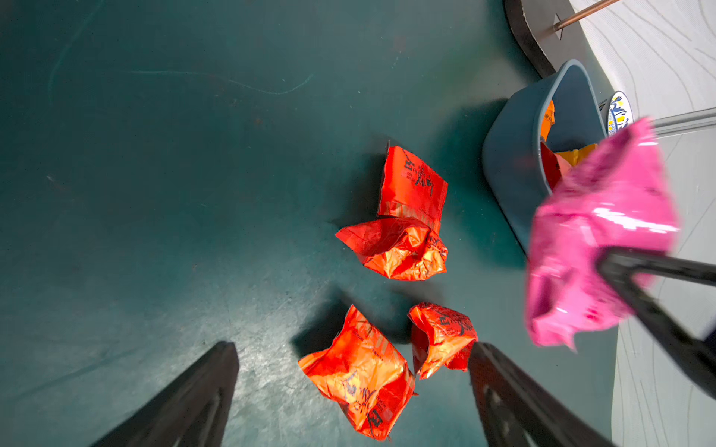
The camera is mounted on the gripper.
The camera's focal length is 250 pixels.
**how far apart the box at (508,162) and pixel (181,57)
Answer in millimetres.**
Estimated: 278 mm.

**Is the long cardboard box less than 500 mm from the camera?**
No long cardboard box in view, so I can't say.

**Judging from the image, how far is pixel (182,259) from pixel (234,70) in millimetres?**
Approximately 114 mm.

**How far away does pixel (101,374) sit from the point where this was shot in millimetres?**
About 129 mm.

